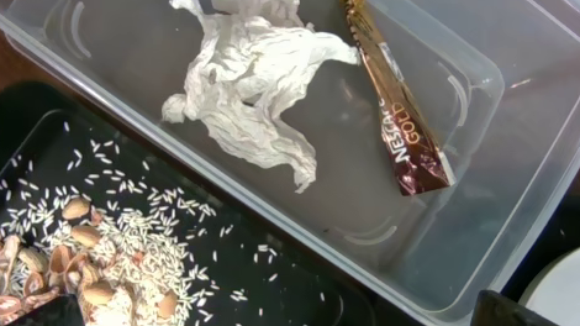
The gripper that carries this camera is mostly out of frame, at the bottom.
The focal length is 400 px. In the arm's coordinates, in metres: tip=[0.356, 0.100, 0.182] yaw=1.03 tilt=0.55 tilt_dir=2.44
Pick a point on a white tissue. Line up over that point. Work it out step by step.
White tissue: pixel (262, 54)
Going straight down, the gripper lands at: (252, 244)
Offset right in the image: about 0.003 m
Offset up in the image: about 0.118 m
Image right, in the arm's axes = (cos(yaw), sin(yaw)) = (cos(1.03), sin(1.03)) = (0.515, 0.857)
Image up, in the arm's axes = (-sin(yaw), cos(yaw)) = (-0.857, 0.515)
Move = offset right * image right + offset up * image up = 0.003 * (0.515, 0.857) + 0.118 * (-0.857, 0.515) = (-0.100, 0.063) m
New position = tip + move = (0.356, 0.100) + (-0.100, 0.063) = (0.256, 0.163) m
Distance to move = sqrt((-0.100)^2 + 0.063^2) = 0.118 m
Lined up to begin with (within 0.02 m)? 0.118 >= 0.02, so no
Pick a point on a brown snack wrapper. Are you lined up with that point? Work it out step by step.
Brown snack wrapper: pixel (421, 167)
Going straight down, the gripper lands at: (252, 244)
Offset right in the image: about 0.113 m
Offset up in the image: about 0.055 m
Image right, in the arm's axes = (cos(yaw), sin(yaw)) = (cos(1.03), sin(1.03)) = (0.515, 0.857)
Image up, in the arm's axes = (-sin(yaw), cos(yaw)) = (-0.857, 0.515)
Move = offset right * image right + offset up * image up = 0.113 * (0.515, 0.857) + 0.055 * (-0.857, 0.515) = (0.011, 0.125) m
New position = tip + move = (0.356, 0.100) + (0.011, 0.125) = (0.367, 0.225) m
Distance to move = sqrt(0.011^2 + 0.125^2) = 0.125 m
Lined up (within 0.02 m)? 0.125 >= 0.02, so no
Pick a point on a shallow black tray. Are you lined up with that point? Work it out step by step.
Shallow black tray: pixel (17, 135)
Going straight down, the gripper lands at: (252, 244)
Offset right in the image: about -0.158 m
Offset up in the image: about 0.072 m
Image right, in the arm's axes = (cos(yaw), sin(yaw)) = (cos(1.03), sin(1.03)) = (0.515, 0.857)
Image up, in the arm's axes = (-sin(yaw), cos(yaw)) = (-0.857, 0.515)
Move = offset right * image right + offset up * image up = -0.158 * (0.515, 0.857) + 0.072 * (-0.857, 0.515) = (-0.143, -0.098) m
New position = tip + move = (0.356, 0.100) + (-0.143, -0.098) = (0.213, 0.002) m
Distance to move = sqrt((-0.143)^2 + (-0.098)^2) = 0.173 m
Lined up (within 0.02 m)? 0.173 >= 0.02, so no
